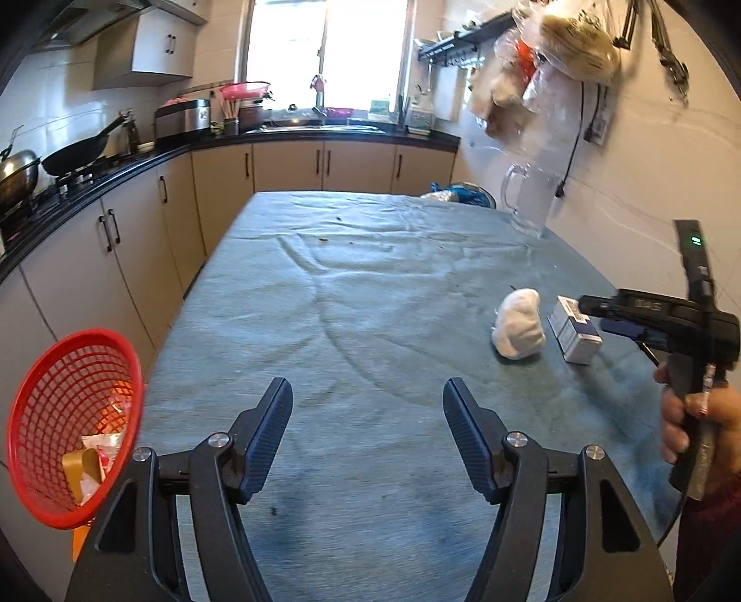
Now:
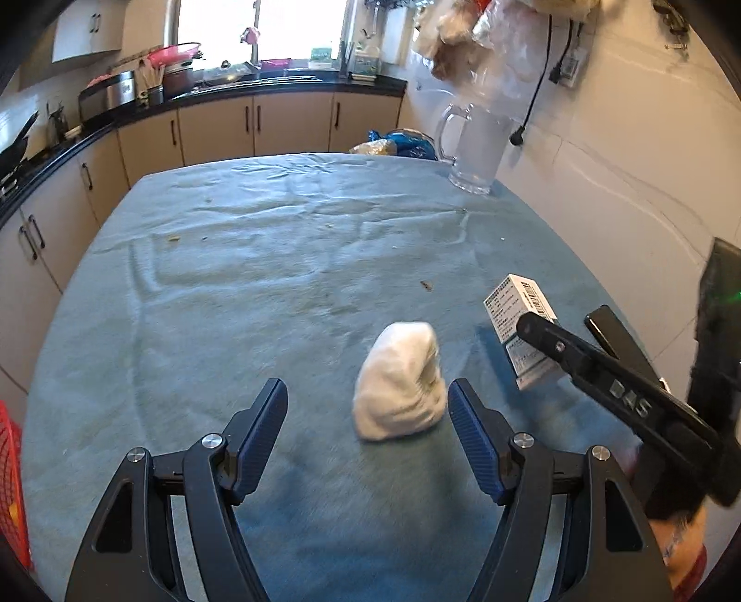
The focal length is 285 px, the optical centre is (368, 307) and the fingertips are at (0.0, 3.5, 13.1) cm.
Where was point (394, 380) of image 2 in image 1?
[526, 312]
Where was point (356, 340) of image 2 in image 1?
[482, 311]
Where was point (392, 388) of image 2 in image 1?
[525, 316]
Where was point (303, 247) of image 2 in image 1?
[429, 258]
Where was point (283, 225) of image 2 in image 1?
[408, 242]
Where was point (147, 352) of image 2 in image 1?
[332, 304]
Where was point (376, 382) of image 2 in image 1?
[514, 315]
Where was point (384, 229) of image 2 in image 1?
[479, 253]
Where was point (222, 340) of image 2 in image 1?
[394, 303]
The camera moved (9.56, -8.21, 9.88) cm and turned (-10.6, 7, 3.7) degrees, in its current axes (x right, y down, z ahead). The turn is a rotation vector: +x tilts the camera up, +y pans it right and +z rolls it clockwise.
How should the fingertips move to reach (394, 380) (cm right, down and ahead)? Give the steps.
Same point in image 1: (526, 312)
Lens distortion: significant, but it mostly cancels in the depth
With the camera's turn undone = (526, 312) rotated by (10.6, -7, -3.7) degrees = (484, 251)
Parallax in y = 251 - 380 = -129 px
Pixels from centre = 251 - 307 = -56 px
Depth = (focal length * move down - pixels from centre * move ahead) / parallax = (285 * (-8.21) - (-56) * 9.88) / (-129) = (-2339.85 - (-553.28)) / (-129) = -1786.57 / (-129) = 13.8 cm
Right of the camera = (x - centre x) * depth / focal length = (394 - 368) * 13.8 / 285 = 1.3 cm
Down from the camera = (y - centre y) * depth / focal length = (380 - 307) * 13.8 / 285 = 3.5 cm
Offset = (right, down, depth) - fingertips = (1.3, 3.5, 13.8) - (0.0, 3.5, 13.1) = (1.3, 0.0, 0.7) cm
Is that point where the fingertips would close? maybe
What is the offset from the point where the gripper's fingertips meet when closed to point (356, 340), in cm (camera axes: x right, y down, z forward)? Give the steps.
Same point in image 1: (482, 311)
Lens distortion: too large to triangulate
Depth by eye ≈ 20.5 cm
Right of the camera = (x - centre x) * depth / focal length = (356 - 368) * 20.5 / 285 = -0.9 cm
Down from the camera = (y - centre y) * depth / focal length = (340 - 307) * 20.5 / 285 = 2.4 cm
Offset = (right, down, depth) - fingertips = (-0.9, 2.4, 20.5) - (0.0, 3.5, 13.1) = (-0.9, -1.1, 7.4) cm
Is that point where the fingertips would close? no
